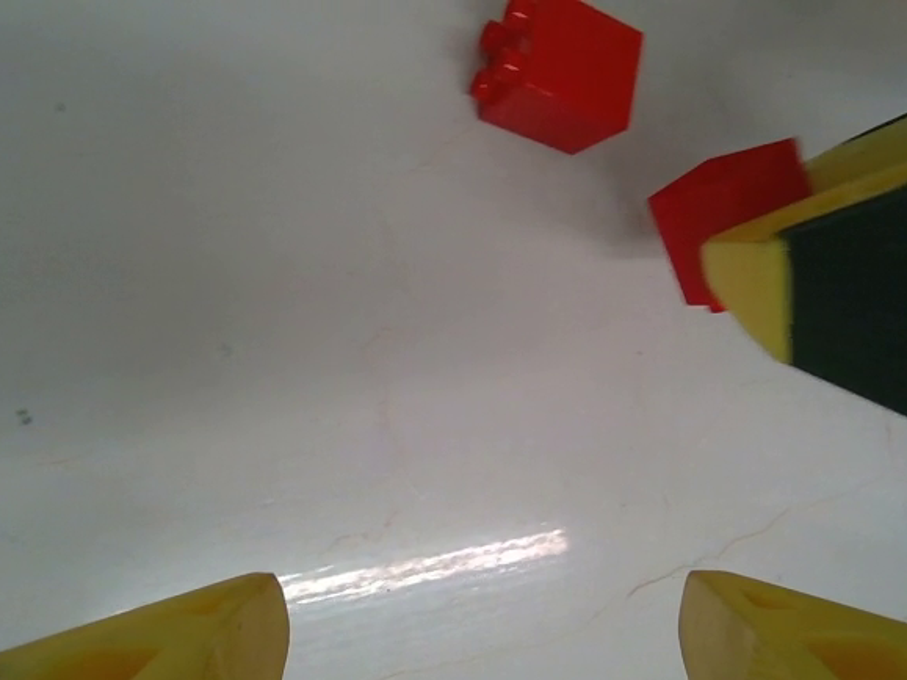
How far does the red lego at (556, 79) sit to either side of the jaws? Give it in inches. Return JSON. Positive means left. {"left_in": -0.9}
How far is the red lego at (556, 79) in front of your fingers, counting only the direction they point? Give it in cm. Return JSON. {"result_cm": 12.8}
